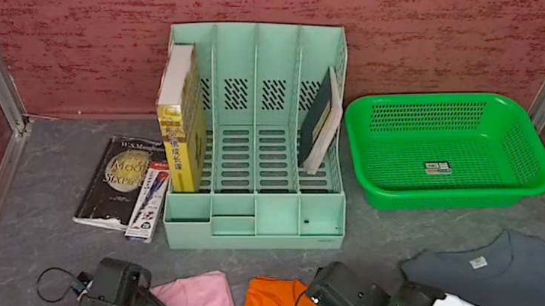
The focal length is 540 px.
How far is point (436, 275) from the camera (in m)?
0.970
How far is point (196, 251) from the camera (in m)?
1.014
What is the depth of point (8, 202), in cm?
111.4
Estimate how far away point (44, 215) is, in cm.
106.5
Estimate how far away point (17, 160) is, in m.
1.184
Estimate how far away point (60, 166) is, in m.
1.147
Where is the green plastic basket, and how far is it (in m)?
(409, 152), 1.171 m
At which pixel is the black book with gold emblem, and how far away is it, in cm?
(109, 197), 106.8 cm
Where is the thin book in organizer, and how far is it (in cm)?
(322, 126), 102.9 cm
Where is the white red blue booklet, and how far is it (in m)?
(149, 199), 1.048 m
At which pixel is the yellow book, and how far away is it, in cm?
(185, 125), 91.0 cm
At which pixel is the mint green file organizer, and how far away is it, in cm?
(274, 128), 120.5 cm
